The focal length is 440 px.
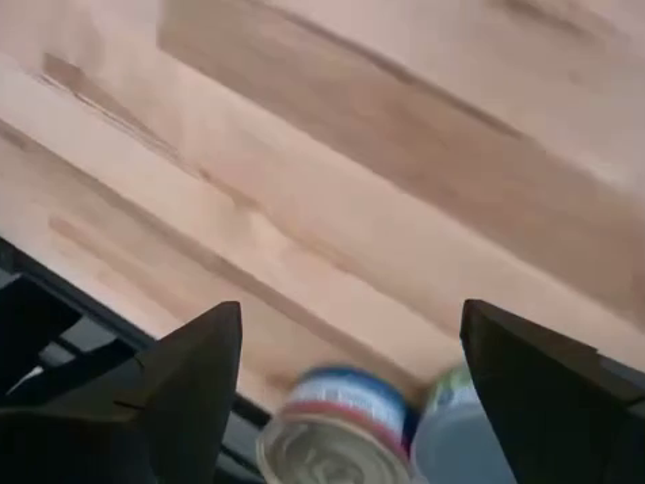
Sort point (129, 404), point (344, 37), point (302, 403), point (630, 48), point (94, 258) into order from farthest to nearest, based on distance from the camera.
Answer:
point (94, 258), point (302, 403), point (344, 37), point (630, 48), point (129, 404)

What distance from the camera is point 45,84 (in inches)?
9.24

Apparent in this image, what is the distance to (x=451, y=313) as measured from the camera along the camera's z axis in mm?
211

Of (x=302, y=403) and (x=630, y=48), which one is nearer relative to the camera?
(x=630, y=48)

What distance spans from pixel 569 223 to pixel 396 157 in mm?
74

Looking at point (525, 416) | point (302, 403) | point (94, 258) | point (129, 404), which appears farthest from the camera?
point (94, 258)

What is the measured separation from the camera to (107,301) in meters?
0.298

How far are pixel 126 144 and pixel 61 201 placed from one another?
7.3cm

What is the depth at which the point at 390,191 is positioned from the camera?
195mm

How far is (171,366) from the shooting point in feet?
0.229

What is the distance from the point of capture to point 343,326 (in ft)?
0.776

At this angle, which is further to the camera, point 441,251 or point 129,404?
point 441,251

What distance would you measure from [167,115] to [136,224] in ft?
0.240

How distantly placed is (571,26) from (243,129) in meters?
0.136

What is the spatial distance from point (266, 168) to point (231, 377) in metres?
0.133

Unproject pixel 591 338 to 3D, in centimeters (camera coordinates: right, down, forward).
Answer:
(11.8, 4.2, 19.3)

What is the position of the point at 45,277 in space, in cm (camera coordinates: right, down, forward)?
(-19.7, 2.5, 30.7)

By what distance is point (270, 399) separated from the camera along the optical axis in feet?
0.930

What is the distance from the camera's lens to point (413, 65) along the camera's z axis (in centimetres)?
16.9

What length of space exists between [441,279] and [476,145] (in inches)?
2.52

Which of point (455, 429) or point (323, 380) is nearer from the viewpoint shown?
point (455, 429)

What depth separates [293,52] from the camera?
0.599ft

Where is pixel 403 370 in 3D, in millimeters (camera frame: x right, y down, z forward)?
(43, 69, 236)
